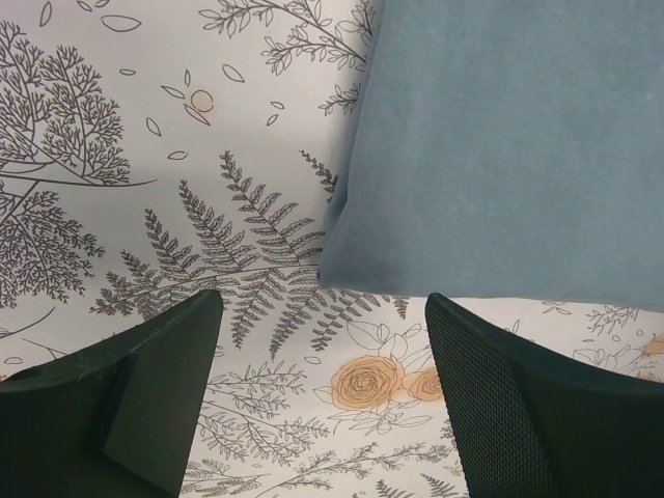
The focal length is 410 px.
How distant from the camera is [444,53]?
5.50 inches

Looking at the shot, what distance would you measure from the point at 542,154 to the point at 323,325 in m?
0.118

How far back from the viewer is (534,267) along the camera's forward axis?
18.0 cm

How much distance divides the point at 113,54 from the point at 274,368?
0.148 meters

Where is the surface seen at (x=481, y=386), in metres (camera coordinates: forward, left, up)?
(0.095, -0.037, -0.031)

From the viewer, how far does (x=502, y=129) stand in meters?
0.154

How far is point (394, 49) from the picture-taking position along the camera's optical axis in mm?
137

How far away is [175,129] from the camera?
0.142 metres

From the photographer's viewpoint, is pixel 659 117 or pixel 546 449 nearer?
pixel 546 449

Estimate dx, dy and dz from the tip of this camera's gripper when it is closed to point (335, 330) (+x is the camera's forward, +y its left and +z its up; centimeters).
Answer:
(4.8, -0.7, -2.0)

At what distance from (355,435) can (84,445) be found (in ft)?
0.636

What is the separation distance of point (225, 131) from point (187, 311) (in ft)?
0.217

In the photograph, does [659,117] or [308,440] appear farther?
[308,440]

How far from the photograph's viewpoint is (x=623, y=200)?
0.558ft

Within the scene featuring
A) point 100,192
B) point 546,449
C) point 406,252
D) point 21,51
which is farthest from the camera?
point 406,252

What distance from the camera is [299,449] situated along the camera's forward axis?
0.235 m

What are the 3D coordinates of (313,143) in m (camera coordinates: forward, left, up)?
(0.152, 0.004, 0.041)

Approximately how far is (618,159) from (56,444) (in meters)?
0.199

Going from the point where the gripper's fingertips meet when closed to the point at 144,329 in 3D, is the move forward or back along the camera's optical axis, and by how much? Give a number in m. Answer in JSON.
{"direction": "back", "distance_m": 0.045}

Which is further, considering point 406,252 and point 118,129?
point 406,252

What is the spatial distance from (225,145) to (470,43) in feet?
0.306

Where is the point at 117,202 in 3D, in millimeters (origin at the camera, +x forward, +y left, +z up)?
(151, 77, 19)

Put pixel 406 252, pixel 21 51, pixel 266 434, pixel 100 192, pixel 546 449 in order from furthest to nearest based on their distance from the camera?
1. pixel 266 434
2. pixel 406 252
3. pixel 100 192
4. pixel 21 51
5. pixel 546 449

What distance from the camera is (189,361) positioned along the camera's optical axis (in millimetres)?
118

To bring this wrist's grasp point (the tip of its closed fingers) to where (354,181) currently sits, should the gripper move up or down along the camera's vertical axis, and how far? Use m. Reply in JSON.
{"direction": "up", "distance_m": 0.045}

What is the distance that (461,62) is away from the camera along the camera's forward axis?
0.142 m

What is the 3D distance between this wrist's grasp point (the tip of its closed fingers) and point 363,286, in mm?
31
